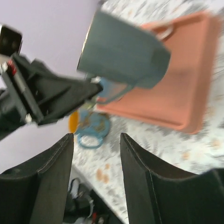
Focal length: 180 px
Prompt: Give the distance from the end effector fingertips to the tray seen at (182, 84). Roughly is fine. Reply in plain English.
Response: Distance from the fingertips to the tray seen at (182, 84): 29 centimetres.

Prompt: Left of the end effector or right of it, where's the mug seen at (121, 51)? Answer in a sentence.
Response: The lateral correction needed for the mug seen at (121, 51) is to the right.

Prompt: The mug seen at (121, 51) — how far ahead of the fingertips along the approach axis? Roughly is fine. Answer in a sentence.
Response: Ignoring sideways offset, the mug seen at (121, 51) is ahead of the fingertips along the gripper's pointing direction by 11 centimetres.

